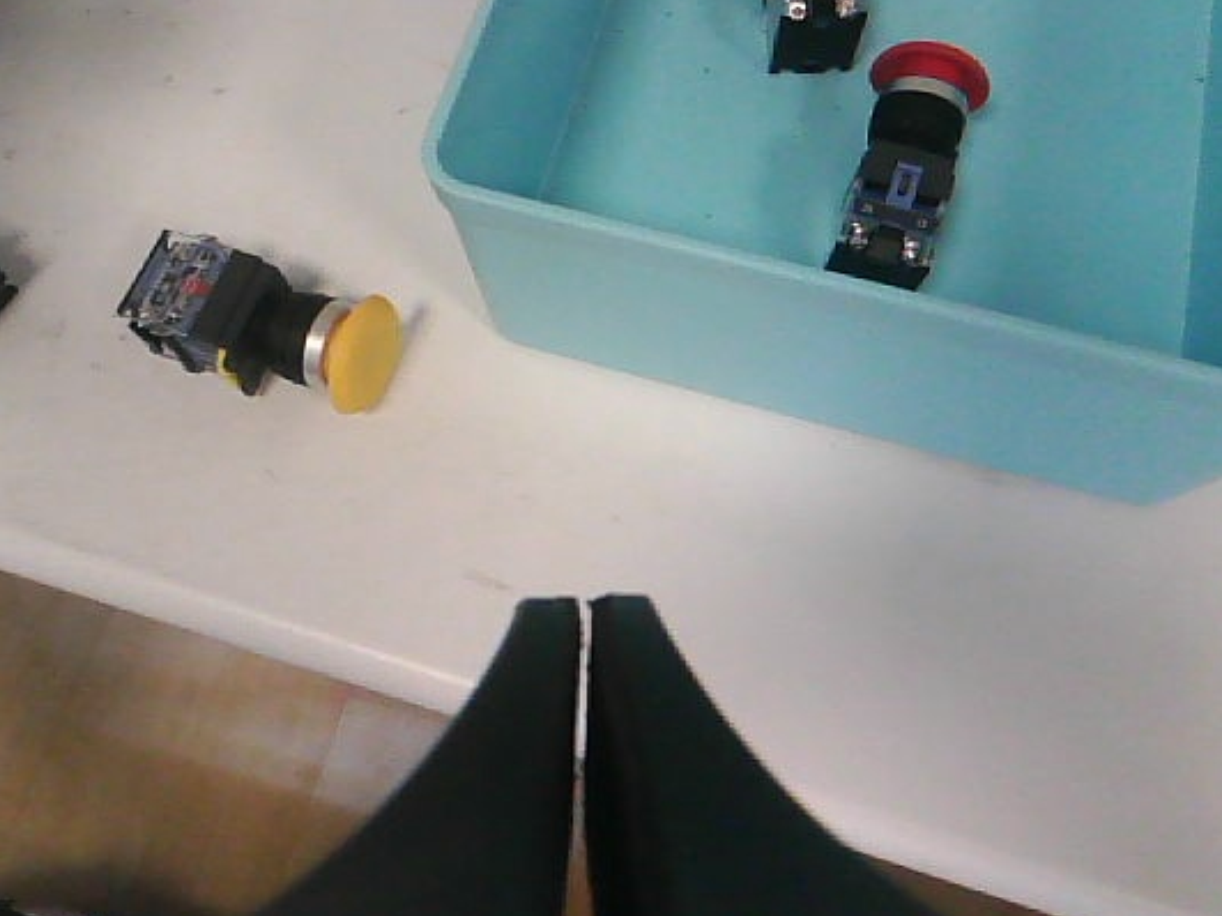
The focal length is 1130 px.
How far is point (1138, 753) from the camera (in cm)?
33.9
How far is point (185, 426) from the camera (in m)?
0.38
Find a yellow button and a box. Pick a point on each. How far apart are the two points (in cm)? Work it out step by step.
Yellow button: at (364, 346), depth ≈ 36.0 cm
Box: at (1105, 362), depth ≈ 27.4 cm
Offset in the image plane ≈ 19.5 cm
Depth offset = 36.0 - 27.4 = 8.6 cm
Total distance = √(offset in the image plane² + depth offset²) = √(19.5² + 8.6²) = 21.3 cm
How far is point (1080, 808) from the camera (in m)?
0.33
